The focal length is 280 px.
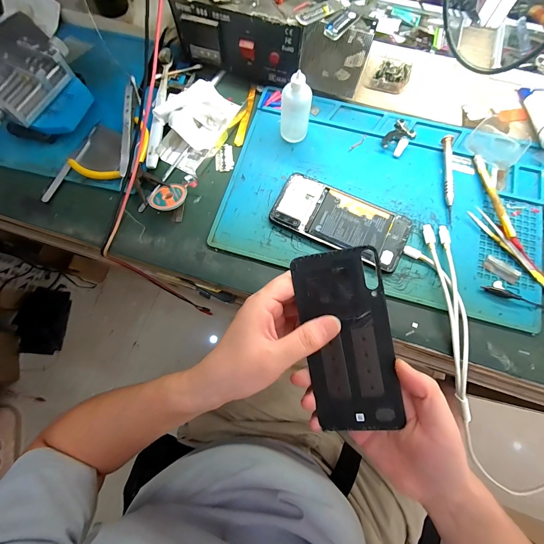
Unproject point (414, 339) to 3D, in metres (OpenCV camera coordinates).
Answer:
(0.153, 0.073, 0.299)

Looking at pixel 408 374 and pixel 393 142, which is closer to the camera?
pixel 408 374

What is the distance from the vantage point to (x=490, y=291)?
30.6 cm

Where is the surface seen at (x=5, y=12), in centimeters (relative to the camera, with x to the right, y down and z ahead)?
(-38.2, -37.2, 39.8)

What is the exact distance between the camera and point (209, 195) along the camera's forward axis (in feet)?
1.145

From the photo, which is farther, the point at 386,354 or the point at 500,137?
the point at 500,137

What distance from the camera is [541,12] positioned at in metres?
0.394

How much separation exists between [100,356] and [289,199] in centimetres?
97.3

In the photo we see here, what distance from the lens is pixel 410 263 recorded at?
31.9 cm

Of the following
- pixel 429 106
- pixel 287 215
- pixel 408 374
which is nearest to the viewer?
pixel 408 374

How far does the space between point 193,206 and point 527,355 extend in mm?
406

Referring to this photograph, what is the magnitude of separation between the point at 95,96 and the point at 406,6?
479 mm

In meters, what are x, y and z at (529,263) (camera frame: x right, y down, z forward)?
(0.291, -0.010, 0.315)

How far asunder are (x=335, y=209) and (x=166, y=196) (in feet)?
0.672

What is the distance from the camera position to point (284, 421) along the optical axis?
0.446 meters

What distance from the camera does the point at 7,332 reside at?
0.941 meters

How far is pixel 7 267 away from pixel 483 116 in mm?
1302

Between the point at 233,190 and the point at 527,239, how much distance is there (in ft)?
1.169

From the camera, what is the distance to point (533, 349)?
0.294 metres

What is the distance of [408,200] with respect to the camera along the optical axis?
34.4cm

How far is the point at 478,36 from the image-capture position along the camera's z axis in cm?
41.9

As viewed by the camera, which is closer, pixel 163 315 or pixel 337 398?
pixel 337 398

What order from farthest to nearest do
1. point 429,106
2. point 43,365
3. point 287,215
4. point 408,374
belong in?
point 43,365
point 429,106
point 287,215
point 408,374
